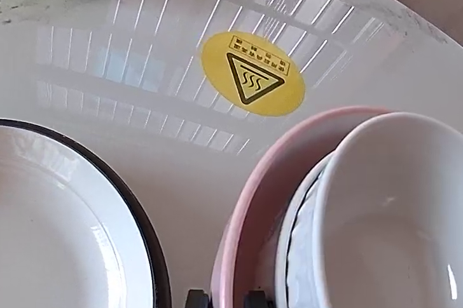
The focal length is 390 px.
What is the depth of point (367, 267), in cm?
15.0
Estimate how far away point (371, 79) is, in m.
0.400
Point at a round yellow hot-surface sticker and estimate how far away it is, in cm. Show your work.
Position in the image: (252, 75)
Endpoints: (205, 39), (299, 106)
Span in the image = √((299 - 205)² + (106 - 39)²) = 115 px
Physical span ≈ 10.2 cm
Depth = focal length × physical span / span in the image = 390 × 10.2 / 115 = 34.6 cm
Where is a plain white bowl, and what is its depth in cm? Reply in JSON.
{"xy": [417, 266], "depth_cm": 15.6}
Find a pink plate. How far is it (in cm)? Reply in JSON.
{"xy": [234, 259], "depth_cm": 11.1}
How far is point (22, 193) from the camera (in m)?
0.192
